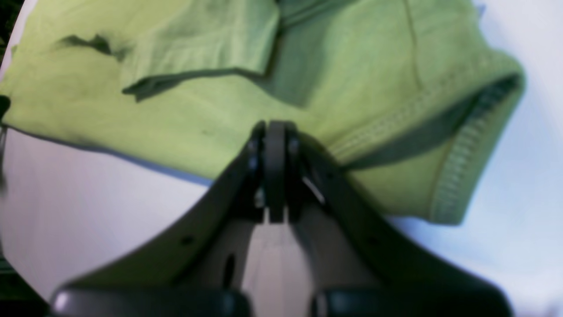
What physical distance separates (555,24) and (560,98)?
30 millimetres

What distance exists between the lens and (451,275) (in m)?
0.048

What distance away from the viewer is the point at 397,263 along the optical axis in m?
0.051

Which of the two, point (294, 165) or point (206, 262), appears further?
point (294, 165)

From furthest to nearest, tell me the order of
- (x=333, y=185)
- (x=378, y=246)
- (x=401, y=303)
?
(x=333, y=185), (x=378, y=246), (x=401, y=303)

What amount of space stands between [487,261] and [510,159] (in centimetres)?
4.0

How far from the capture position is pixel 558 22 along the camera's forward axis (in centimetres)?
8.9

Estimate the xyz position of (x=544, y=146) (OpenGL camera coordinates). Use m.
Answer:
(0.096, 0.004, -0.087)

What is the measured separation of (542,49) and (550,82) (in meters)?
0.014

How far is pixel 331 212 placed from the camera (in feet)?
0.231

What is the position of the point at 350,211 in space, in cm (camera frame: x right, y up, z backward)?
(1.9, -1.5, -6.8)

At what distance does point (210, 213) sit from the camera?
6.7 centimetres

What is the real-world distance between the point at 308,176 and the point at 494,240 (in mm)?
76

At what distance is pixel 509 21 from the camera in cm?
9.6

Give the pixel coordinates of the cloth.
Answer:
(184, 119)

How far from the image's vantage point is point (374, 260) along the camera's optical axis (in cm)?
5.2

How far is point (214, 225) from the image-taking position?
62 mm

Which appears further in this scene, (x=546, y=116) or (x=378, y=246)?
(x=546, y=116)
